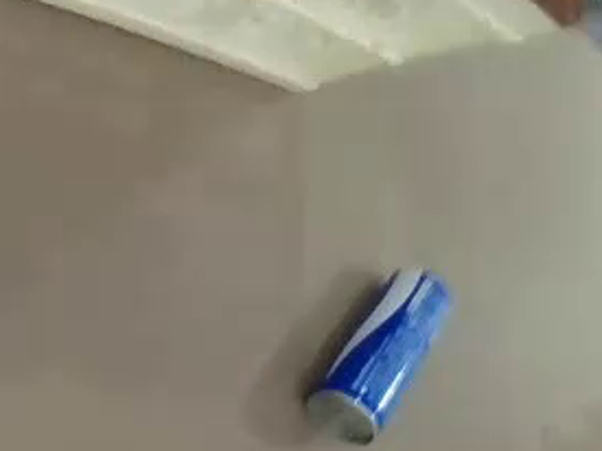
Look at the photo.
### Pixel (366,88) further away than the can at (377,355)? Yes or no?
yes

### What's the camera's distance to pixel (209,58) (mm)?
~482 mm

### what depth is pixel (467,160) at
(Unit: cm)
~71.3 cm

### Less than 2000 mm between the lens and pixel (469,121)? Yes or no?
yes

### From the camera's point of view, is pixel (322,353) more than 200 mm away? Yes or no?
yes

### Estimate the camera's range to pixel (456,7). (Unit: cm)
~40.2 cm

